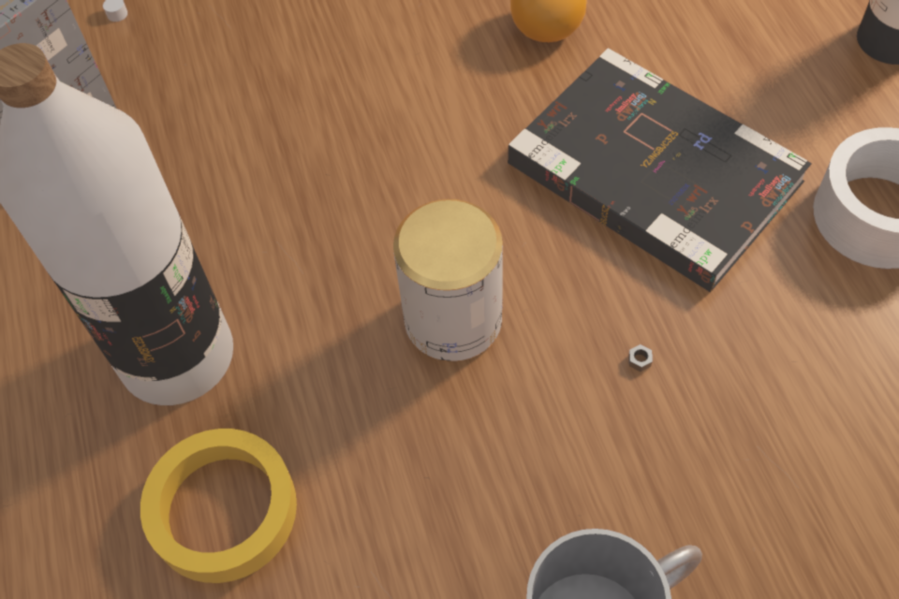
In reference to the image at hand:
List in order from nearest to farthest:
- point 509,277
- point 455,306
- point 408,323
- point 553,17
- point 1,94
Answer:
point 1,94, point 455,306, point 408,323, point 509,277, point 553,17

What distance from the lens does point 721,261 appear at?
31.53 inches

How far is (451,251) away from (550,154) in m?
0.188

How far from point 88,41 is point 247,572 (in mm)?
536

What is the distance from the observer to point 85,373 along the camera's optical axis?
80.0 centimetres

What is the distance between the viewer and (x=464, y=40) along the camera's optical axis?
961 millimetres

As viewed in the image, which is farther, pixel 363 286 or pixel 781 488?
pixel 363 286

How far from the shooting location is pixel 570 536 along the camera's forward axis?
0.632m

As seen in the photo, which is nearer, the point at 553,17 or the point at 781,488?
the point at 781,488

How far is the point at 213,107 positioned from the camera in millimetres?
932

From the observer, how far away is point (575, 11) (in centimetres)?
91.5

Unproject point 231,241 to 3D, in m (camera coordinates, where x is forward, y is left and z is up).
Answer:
(0.858, 0.176, 0.047)

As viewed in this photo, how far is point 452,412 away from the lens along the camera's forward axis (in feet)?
2.532

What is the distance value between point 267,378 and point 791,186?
43.2 centimetres

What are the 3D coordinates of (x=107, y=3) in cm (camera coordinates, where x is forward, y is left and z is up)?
(98.5, 31.7, 27.5)

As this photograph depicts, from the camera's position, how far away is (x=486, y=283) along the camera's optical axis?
2.342ft

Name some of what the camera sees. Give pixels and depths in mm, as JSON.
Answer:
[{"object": "can", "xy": [449, 278], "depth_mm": 701}, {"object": "cap", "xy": [115, 9], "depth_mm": 981}]

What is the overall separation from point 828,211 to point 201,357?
484 millimetres
